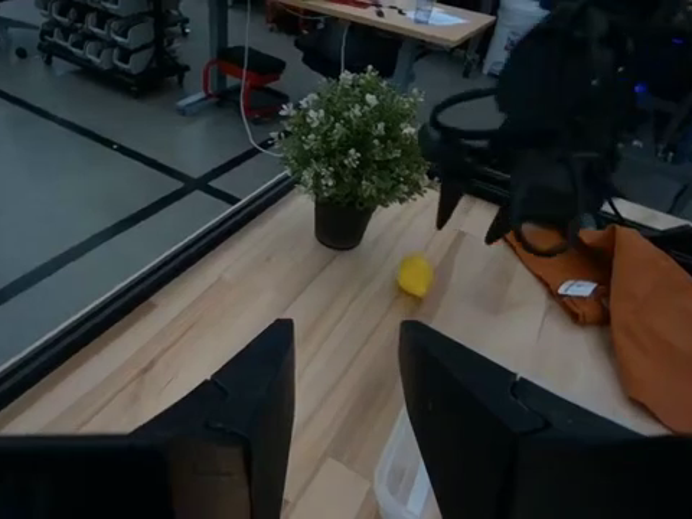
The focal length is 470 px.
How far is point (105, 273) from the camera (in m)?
1.80
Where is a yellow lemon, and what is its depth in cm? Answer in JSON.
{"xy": [415, 273], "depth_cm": 56.0}
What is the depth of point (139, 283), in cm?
51.8
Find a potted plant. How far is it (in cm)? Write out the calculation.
Pixel: (355, 165)
Opposite edges: (330, 80), (385, 204)
Size in pixels = sqrt((385 - 330)^2 + (204 - 80)^2) = 136 px
Physical size ≈ 15.2 cm
Distance from the camera = focal length * physical size / size in pixels = 470 * 15.2 / 136 = 52.5 cm
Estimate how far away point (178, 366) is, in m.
0.46
